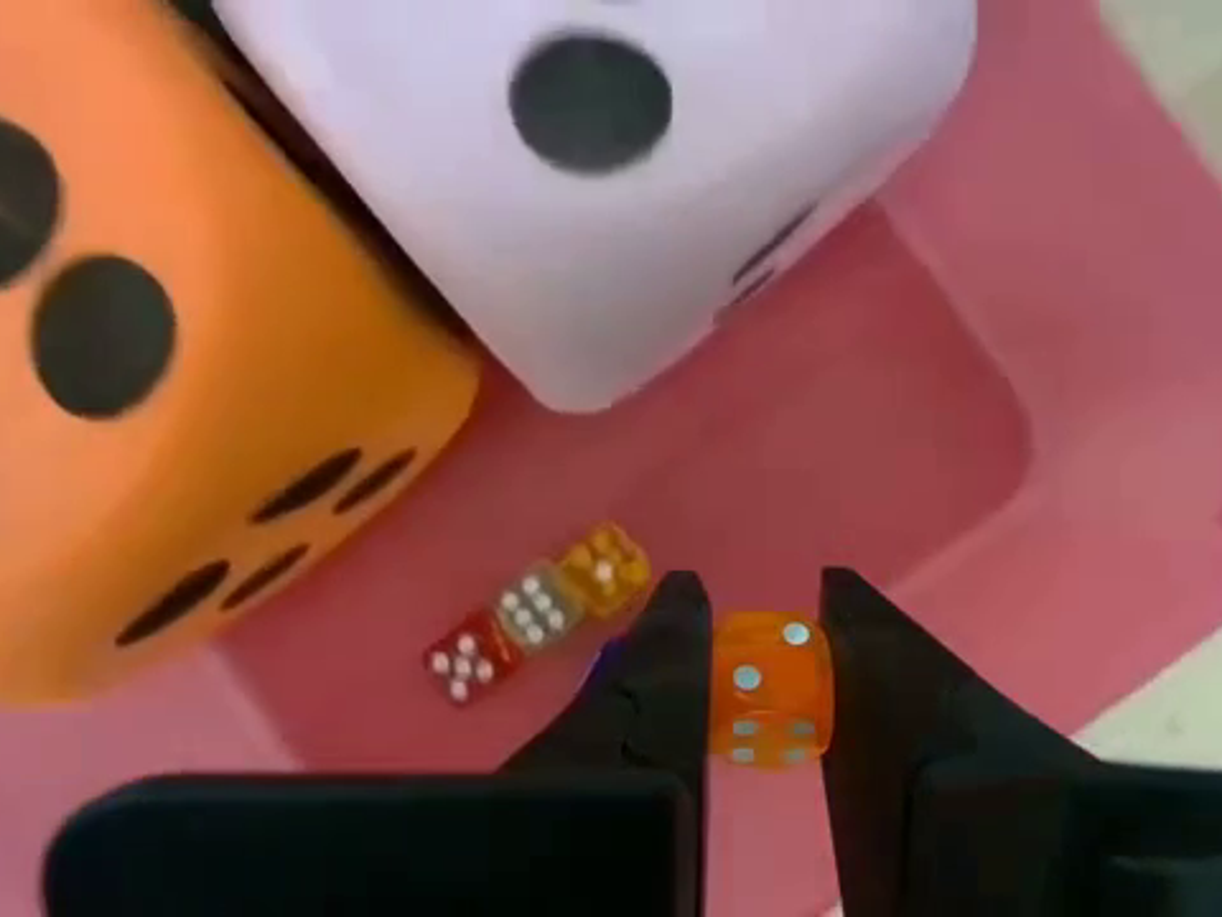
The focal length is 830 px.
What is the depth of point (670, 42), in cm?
8.9
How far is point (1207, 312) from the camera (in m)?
0.18
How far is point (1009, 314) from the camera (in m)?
0.17
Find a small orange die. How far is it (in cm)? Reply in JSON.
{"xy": [770, 689], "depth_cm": 9.4}
